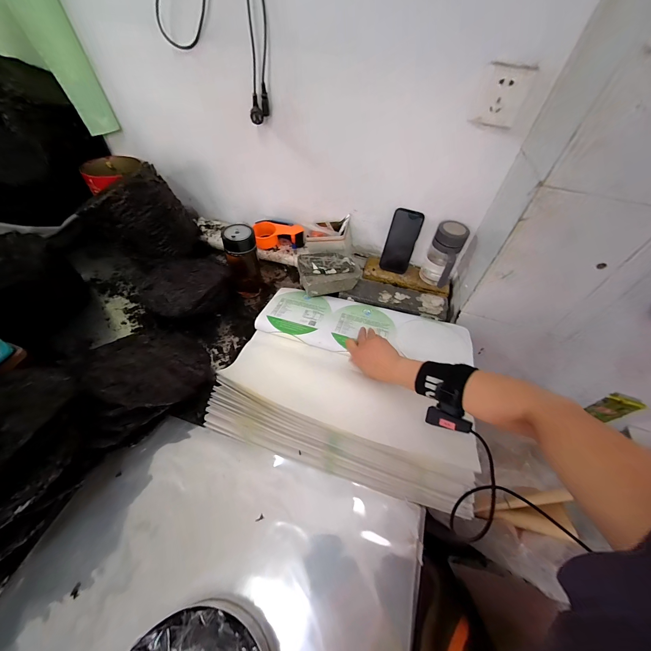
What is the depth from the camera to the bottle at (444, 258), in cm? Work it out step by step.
Opposite edges: (457, 221), (429, 284)
Physical span parallel to the image plane ≈ 18.0 cm
Span in the image = √((457 − 429)² + (284 − 221)²) = 69 px
Focal length ≈ 280 px
Distance from the camera = focal length × physical span / span in the image = 280 × 18.0 / 69 = 73.0 cm
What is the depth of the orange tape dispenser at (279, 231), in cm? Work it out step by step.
Opposite edges: (254, 235), (304, 235)
Physical span parallel to the image plane ≈ 14.8 cm
Span in the image = 304 − 254 = 50 px
Distance from the camera = focal length × physical span / span in the image = 280 × 14.8 / 50 = 82.9 cm
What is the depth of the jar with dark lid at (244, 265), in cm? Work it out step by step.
Opposite edges: (235, 224), (250, 297)
Physical span parallel to the image plane ≈ 19.3 cm
Span in the image = √((250 − 235)² + (297 − 224)²) = 75 px
Distance from the camera = focal length × physical span / span in the image = 280 × 19.3 / 75 = 72.1 cm
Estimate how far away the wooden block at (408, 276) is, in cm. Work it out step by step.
Opposite edges: (363, 267), (449, 286)
Physical span parallel to the image plane ≈ 25.4 cm
Span in the image = √((449 − 363)² + (286 − 267)²) = 88 px
Distance from the camera = focal length × physical span / span in the image = 280 × 25.4 / 88 = 80.8 cm
